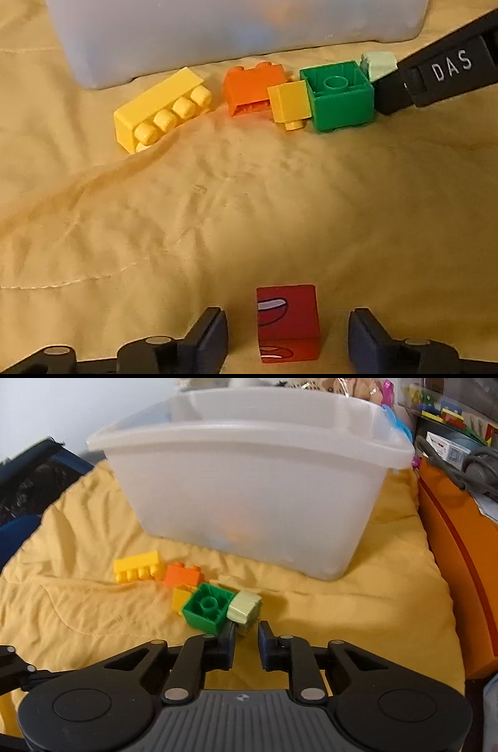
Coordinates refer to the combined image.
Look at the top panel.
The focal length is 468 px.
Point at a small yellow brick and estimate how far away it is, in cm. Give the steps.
Pixel: (290, 104)
Edge pixels: (285, 82), (295, 130)
Size in pixels = sqrt((295 - 285)^2 + (130 - 82)^2) = 49 px
Physical size ≈ 2.4 cm
Depth = focal length * physical size / size in pixels = 468 * 2.4 / 49 = 22.9 cm
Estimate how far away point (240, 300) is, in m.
0.169
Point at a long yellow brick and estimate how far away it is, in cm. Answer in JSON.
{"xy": [163, 111], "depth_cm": 21.4}
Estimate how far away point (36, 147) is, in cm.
22.9
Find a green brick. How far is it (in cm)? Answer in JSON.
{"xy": [338, 95], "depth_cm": 21.7}
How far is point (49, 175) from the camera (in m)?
0.216
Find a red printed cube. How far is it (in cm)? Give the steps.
Pixel: (288, 323)
Edge pixels: (286, 285), (291, 362)
Size in pixels = sqrt((291 - 286)^2 + (362 - 285)^2) = 77 px
Physical size ≈ 2.6 cm
Depth = focal length * physical size / size in pixels = 468 * 2.6 / 77 = 15.8 cm
